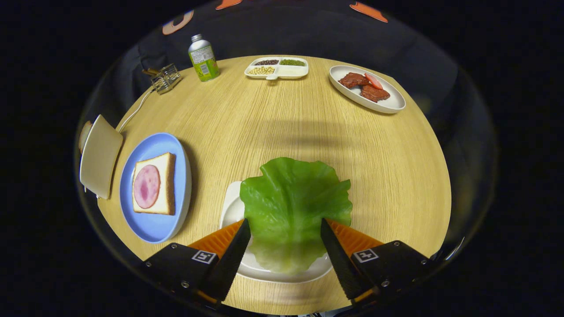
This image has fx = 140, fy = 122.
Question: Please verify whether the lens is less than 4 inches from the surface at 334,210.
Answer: no

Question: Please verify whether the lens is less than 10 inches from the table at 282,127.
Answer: yes

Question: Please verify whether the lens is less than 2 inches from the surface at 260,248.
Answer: no

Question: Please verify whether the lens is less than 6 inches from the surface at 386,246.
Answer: yes

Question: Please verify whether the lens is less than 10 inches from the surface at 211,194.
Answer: yes

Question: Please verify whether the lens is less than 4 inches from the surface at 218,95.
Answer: no

